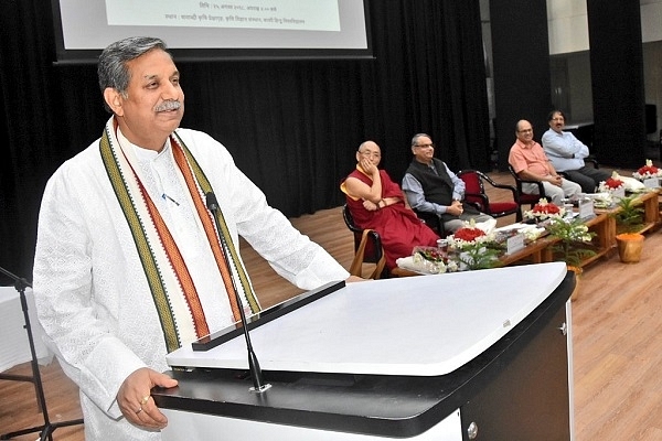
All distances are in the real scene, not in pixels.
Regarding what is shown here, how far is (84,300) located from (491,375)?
0.75 m

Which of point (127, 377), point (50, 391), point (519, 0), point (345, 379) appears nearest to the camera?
point (345, 379)

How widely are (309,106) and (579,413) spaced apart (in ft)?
20.7

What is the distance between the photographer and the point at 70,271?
1.19m

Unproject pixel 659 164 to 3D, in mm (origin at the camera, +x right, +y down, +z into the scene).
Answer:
(4855, -824, 10117)

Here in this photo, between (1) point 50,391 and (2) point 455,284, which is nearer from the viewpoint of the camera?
(2) point 455,284

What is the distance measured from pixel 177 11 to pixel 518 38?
6.64 meters

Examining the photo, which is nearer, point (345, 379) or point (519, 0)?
point (345, 379)

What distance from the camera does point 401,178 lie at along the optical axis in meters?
9.52

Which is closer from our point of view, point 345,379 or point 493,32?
point 345,379

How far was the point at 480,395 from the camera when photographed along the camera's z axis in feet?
2.68

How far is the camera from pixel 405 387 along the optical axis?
2.59 feet

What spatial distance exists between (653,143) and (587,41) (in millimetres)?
2042

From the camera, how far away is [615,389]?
9.44ft

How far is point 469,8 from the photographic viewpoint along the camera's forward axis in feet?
34.5

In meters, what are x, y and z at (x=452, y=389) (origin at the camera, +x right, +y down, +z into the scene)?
(0.13, 0.19, 0.76)

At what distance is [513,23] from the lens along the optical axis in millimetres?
10547

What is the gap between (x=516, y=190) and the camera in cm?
602

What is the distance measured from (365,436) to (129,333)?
0.64 metres

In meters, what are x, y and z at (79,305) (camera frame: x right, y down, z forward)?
(-0.44, 0.15, 1.19)

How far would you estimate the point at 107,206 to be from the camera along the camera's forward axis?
4.09 feet

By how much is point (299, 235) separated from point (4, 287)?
6.82ft

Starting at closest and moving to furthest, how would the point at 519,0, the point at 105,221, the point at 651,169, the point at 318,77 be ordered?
the point at 105,221, the point at 651,169, the point at 318,77, the point at 519,0
